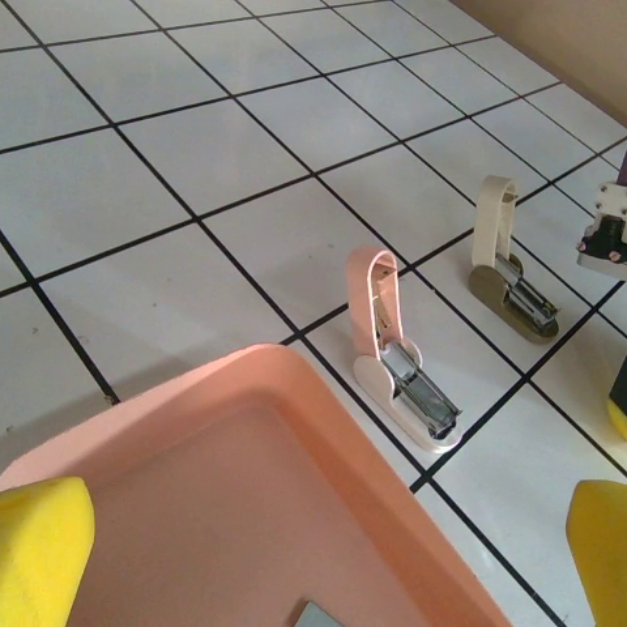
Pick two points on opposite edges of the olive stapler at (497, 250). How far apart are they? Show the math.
Actual size ≈ 9.6 cm
Opposite edges: (479, 197), (527, 338)
Size in the image = √((527 − 479)² + (338 − 197)²) = 149 px
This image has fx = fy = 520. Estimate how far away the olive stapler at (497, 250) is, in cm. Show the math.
Distance = focal length × actual size / size in the image = 520 × 9.6 / 149 = 33.5 cm
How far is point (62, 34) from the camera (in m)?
0.393
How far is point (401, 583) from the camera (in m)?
0.222
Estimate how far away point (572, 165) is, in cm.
48.4
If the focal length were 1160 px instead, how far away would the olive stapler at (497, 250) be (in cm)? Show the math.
Distance = focal length × actual size / size in the image = 1160 × 9.6 / 149 = 74.7 cm
